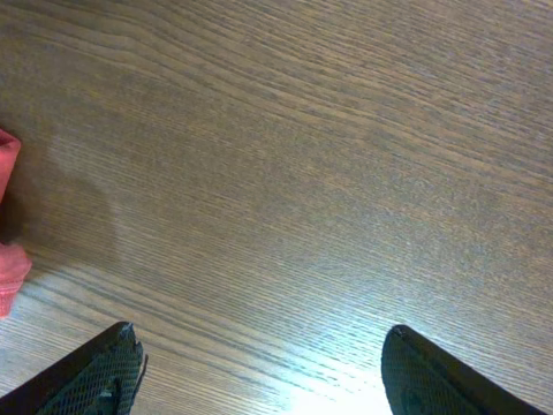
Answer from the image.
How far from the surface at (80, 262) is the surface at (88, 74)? 0.119 metres
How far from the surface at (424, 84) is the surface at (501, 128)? 0.054 metres
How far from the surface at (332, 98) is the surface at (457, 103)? 0.075 metres
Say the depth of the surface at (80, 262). 0.237 metres
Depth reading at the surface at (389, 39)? 0.222 metres
